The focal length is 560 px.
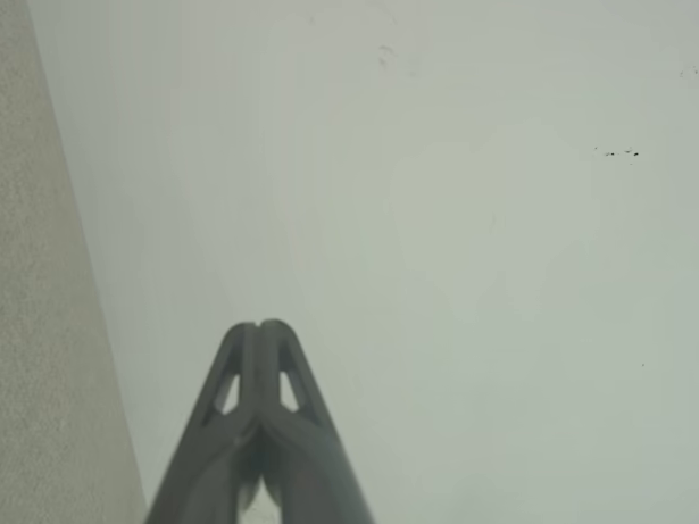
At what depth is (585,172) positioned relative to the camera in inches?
24.37

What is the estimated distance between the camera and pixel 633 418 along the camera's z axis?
824mm

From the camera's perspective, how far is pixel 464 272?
667 mm

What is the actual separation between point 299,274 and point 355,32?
0.857 ft

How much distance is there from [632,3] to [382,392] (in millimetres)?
507

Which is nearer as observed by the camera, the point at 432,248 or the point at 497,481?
the point at 432,248

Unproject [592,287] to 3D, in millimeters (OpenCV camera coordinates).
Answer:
(288, 31, 697)

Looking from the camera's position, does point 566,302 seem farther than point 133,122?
Yes

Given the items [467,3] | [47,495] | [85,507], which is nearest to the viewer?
[47,495]

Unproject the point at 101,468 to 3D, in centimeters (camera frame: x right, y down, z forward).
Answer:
(-17.4, 14.6, 36.7)

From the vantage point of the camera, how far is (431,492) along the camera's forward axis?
0.874 meters

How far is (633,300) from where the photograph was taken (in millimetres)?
714

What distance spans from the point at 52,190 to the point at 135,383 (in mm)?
457

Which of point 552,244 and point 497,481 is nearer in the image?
point 552,244

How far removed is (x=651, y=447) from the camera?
0.858 m

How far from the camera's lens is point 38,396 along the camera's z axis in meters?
0.276

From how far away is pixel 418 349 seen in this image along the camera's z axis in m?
0.721

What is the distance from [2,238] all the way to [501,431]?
73.0 cm

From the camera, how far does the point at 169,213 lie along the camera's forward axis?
0.586 meters

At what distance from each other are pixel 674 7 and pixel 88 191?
1.928 feet

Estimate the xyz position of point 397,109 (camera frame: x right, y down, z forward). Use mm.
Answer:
(45, -148, 561)

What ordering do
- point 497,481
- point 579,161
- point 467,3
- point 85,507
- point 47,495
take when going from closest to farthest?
point 47,495, point 85,507, point 467,3, point 579,161, point 497,481

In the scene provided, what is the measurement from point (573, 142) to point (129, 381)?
0.591m
